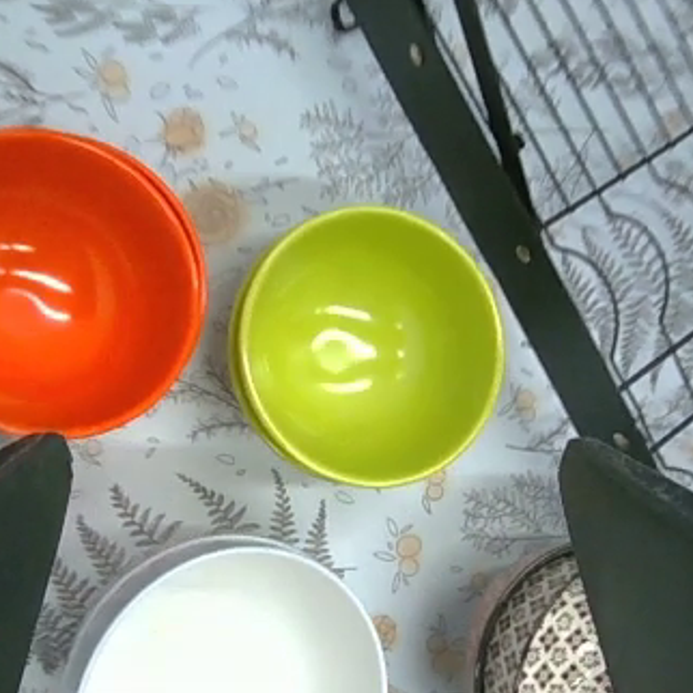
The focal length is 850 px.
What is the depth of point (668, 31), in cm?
45.4
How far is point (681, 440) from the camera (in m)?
0.45
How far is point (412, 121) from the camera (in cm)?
38.1
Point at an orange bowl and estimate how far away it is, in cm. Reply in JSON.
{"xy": [44, 289], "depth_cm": 31.9}
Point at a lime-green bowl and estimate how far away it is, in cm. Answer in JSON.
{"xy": [369, 321], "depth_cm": 38.7}
